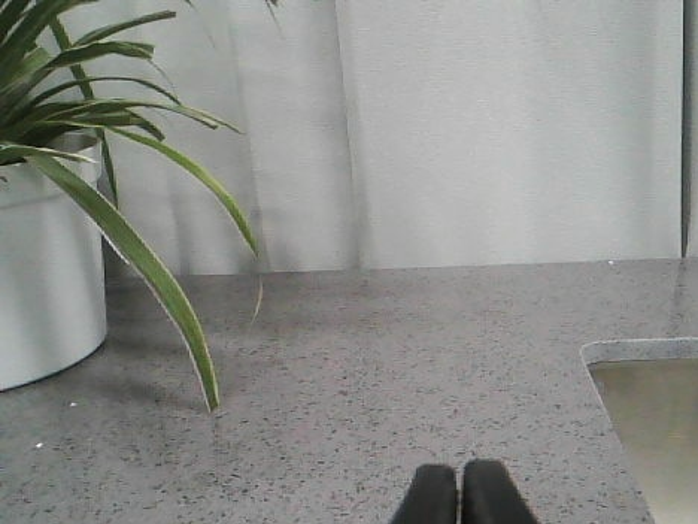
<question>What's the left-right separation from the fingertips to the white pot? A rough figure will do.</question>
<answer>23cm left</answer>
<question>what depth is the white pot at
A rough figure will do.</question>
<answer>43cm</answer>
